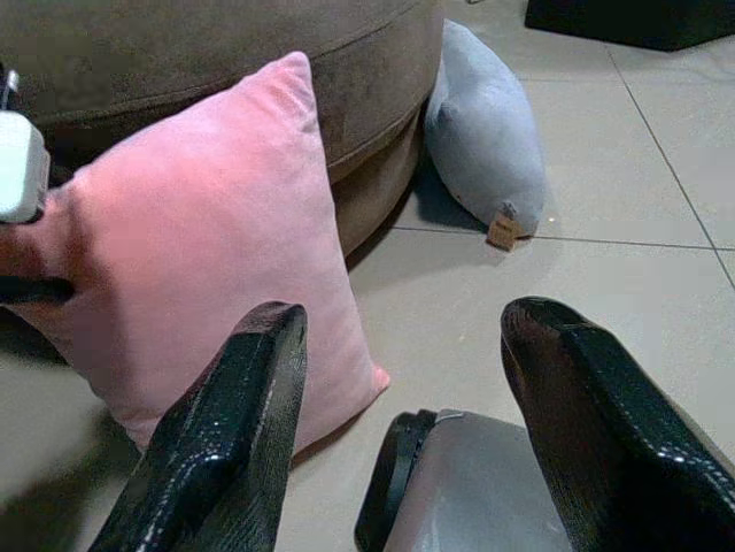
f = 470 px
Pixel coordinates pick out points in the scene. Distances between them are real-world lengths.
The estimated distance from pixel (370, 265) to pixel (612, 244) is 14.7 in.
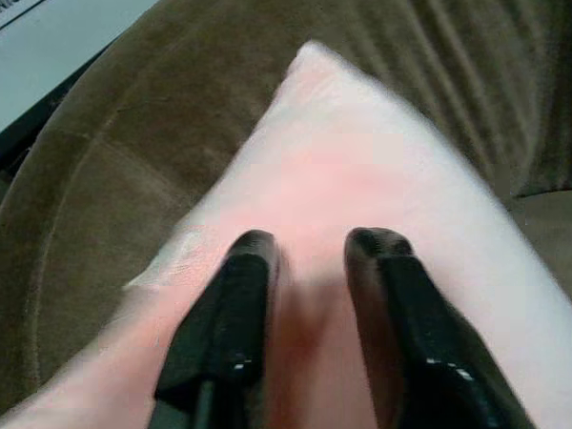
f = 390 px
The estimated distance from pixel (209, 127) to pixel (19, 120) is 7.2 in.
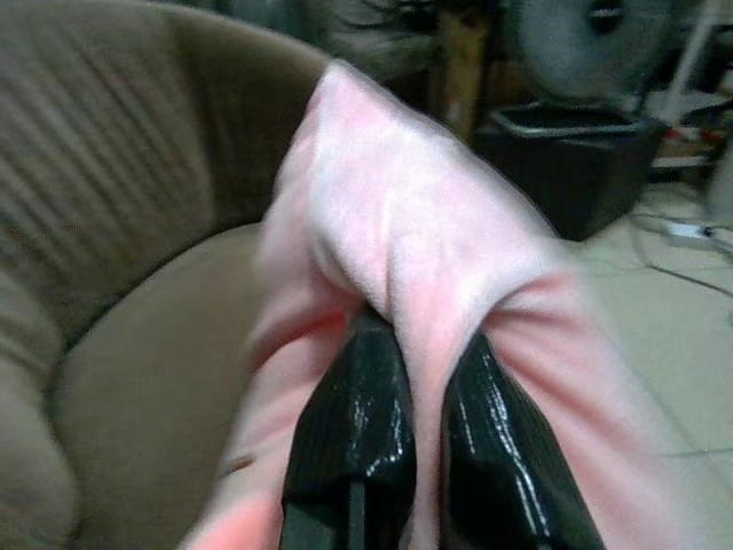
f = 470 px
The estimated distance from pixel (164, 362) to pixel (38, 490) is 8.0 in.
